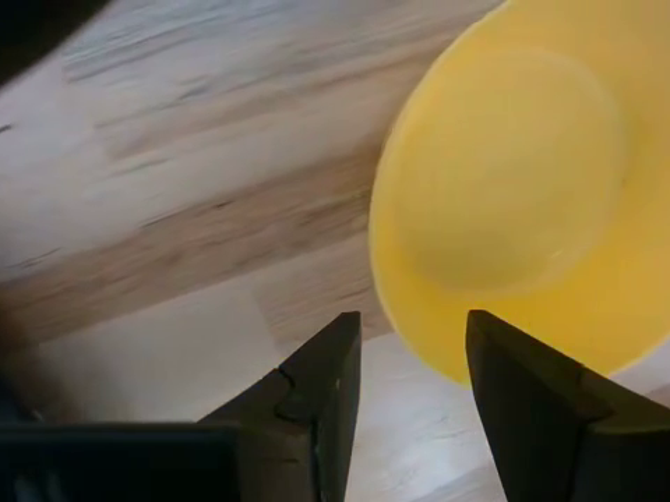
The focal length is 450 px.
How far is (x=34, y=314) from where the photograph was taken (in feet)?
0.50

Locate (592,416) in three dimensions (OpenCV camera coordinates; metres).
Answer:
(0.034, 0.022, 0.057)

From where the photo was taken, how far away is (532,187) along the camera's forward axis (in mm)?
153

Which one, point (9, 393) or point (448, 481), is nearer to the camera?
point (9, 393)

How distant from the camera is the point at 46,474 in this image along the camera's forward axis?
38 millimetres

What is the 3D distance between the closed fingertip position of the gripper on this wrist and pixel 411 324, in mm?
26

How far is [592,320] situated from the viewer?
0.483 ft

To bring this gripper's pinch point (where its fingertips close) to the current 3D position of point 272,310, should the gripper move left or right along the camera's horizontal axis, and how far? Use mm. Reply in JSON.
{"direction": "left", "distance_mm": 42}

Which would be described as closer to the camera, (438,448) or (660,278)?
(660,278)

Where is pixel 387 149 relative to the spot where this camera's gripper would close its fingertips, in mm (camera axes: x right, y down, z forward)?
(-4, -51, 28)

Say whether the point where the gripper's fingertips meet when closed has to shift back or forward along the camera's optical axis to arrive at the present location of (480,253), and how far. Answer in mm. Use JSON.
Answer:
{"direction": "forward", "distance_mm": 51}

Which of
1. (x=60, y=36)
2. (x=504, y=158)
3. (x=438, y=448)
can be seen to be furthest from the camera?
(x=438, y=448)

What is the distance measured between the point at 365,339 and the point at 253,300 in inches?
1.78

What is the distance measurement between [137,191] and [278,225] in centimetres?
4.3

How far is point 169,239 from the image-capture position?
0.15 metres

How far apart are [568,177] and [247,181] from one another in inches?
4.33

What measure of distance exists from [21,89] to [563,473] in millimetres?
154

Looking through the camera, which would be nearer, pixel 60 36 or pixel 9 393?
pixel 60 36

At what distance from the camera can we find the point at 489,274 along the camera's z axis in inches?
6.38

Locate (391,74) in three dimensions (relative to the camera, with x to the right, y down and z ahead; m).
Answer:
(0.018, -0.055, 0.141)

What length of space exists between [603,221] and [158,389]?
0.17 m

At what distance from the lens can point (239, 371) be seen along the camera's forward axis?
0.561 feet

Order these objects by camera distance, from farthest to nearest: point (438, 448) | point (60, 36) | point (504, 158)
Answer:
point (438, 448), point (504, 158), point (60, 36)

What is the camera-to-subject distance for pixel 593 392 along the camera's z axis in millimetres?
63

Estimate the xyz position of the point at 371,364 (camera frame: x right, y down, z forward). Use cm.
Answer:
(1.5, 4.5, 17.9)

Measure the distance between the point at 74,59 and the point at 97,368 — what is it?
0.324 ft

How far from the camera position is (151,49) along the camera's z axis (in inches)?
5.11
